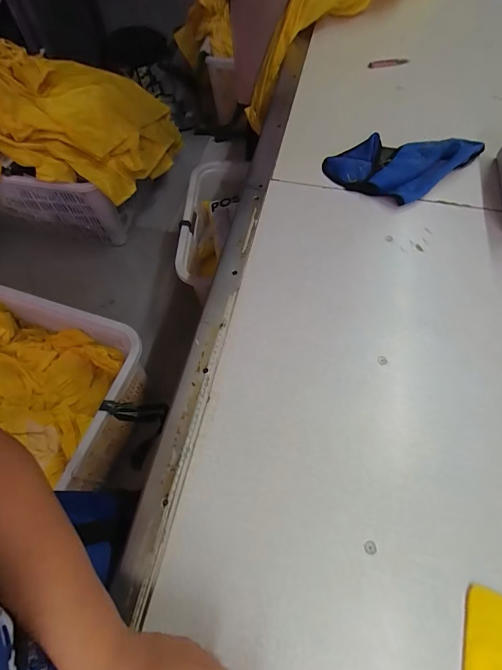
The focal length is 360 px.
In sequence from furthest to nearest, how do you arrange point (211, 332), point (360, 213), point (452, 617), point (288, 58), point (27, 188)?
point (27, 188) > point (288, 58) > point (360, 213) > point (211, 332) > point (452, 617)

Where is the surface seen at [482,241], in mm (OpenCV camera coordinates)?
(428, -173, 654)

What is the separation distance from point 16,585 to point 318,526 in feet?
1.03

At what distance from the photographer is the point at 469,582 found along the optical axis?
0.41 metres

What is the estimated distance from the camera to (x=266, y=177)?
2.416 feet

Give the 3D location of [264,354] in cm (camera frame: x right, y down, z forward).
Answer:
(2.1, 3.0, 54.9)

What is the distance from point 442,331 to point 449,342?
21 millimetres

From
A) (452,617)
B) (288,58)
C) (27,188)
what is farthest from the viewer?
(27,188)

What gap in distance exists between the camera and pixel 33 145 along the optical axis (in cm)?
121.0

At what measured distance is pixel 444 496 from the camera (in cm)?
44.7

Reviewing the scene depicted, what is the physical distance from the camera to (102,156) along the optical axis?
1318 mm

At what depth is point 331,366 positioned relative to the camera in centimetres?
53.5

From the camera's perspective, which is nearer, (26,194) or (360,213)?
(360,213)

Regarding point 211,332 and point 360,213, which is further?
point 360,213

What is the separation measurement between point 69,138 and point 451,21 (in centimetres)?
137.5

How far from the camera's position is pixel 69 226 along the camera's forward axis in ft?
5.20

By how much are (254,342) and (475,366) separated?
13.20 inches

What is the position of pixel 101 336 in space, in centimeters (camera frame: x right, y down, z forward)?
(-47.4, 0.4, 113.1)

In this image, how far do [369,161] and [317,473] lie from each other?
0.63 meters

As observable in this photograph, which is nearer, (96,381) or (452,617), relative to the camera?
(452,617)

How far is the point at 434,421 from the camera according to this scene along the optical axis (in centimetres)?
49.2

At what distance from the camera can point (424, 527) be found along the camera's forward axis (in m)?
0.43

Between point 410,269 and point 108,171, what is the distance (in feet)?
4.00
